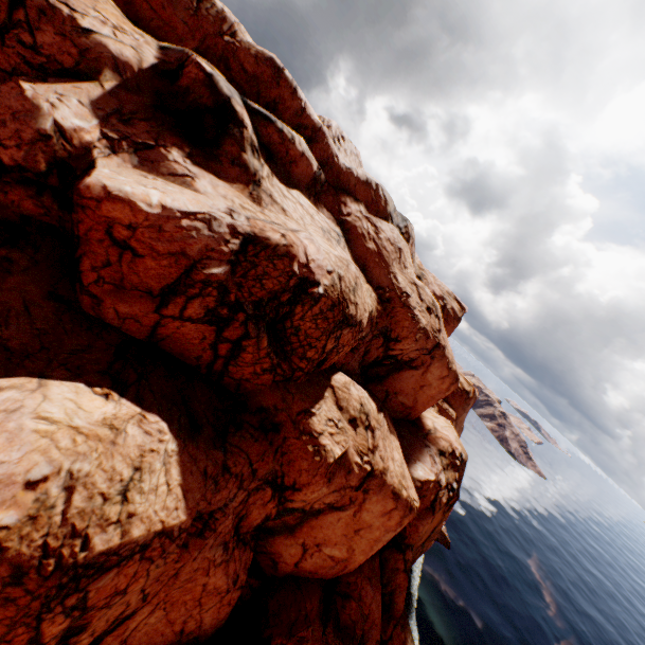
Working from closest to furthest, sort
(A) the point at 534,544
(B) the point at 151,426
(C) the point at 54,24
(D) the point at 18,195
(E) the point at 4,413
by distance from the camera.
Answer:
(E) the point at 4,413 → (B) the point at 151,426 → (D) the point at 18,195 → (C) the point at 54,24 → (A) the point at 534,544

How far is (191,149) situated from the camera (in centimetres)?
1998

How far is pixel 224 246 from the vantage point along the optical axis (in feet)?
55.1

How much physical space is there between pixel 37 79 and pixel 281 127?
13788 mm

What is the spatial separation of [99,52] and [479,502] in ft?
295

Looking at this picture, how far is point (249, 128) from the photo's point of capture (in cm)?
2256

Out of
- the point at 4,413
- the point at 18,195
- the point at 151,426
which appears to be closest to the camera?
the point at 4,413

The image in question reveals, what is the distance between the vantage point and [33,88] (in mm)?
15136

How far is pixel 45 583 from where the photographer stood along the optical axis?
9509 millimetres

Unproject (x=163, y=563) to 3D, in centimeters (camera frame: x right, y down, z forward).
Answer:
(-625, 950, 1353)

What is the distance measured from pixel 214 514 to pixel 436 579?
4088 cm

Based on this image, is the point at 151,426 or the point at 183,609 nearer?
the point at 151,426

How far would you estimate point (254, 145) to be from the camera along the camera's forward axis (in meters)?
22.5

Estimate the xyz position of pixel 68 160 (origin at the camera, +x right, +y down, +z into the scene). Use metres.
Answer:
(-11.87, -7.59, 15.69)

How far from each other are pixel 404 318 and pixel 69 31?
1110 inches

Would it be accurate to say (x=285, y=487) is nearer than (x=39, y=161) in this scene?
No

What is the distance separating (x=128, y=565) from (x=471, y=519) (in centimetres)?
7002

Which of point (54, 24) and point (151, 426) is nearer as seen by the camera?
point (151, 426)

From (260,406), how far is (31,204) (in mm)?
14522

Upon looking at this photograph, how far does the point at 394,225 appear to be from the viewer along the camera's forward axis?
35140 mm

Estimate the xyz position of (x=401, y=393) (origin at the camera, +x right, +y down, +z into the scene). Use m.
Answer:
(8.42, 7.46, 35.96)

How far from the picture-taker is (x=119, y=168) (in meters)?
16.7

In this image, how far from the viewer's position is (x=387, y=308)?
100 feet
